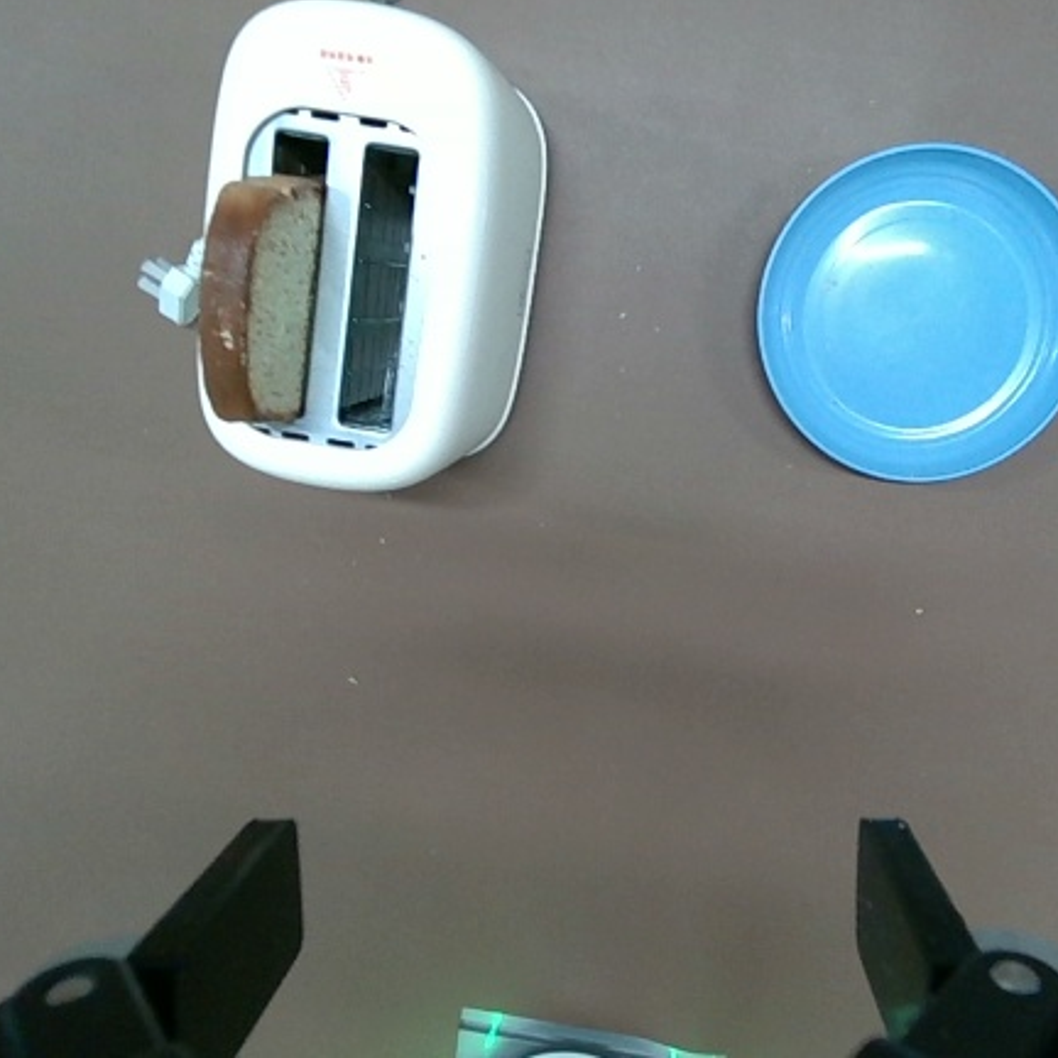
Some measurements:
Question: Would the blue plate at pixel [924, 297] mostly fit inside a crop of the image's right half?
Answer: yes

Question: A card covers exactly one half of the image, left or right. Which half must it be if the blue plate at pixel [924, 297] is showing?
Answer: left

